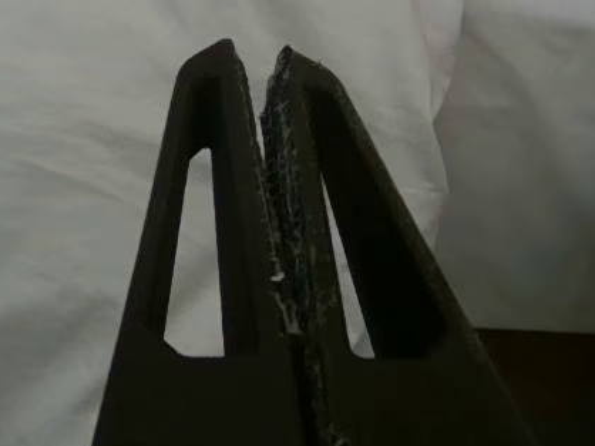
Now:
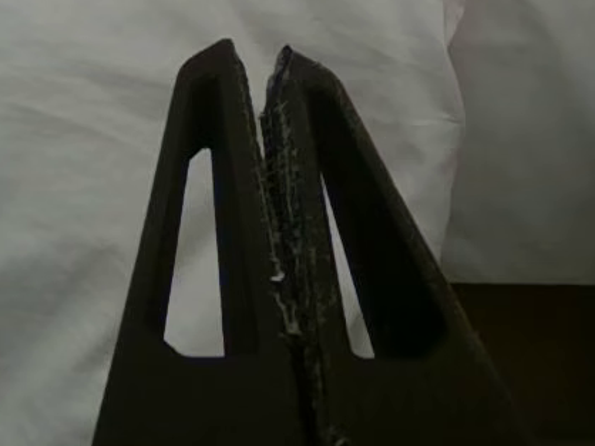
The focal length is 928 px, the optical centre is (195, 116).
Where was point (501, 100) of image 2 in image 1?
[484, 159]
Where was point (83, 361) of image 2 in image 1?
[77, 403]
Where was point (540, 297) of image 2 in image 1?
[517, 333]
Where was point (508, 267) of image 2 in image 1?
[486, 312]
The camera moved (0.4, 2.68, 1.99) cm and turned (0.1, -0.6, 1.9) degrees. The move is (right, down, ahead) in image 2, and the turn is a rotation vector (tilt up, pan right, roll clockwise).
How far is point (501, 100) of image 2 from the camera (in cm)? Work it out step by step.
Match in image 1: (484, 159)
Lens distortion: small
With the camera's turn undone = (484, 159) rotated by (-0.1, 0.6, -1.9) degrees = (496, 151)
Parallax in y = 151 - 100 = 51 px
Pixels from centre = 151 - 116 = 35 px
Depth = (focal length · move down - pixels from centre · move ahead) / parallax = (928 · 2.68 - 35 · 1.99) / 51 = (2487.04 - 69.65) / 51 = 2417.39 / 51 = 47.4 cm
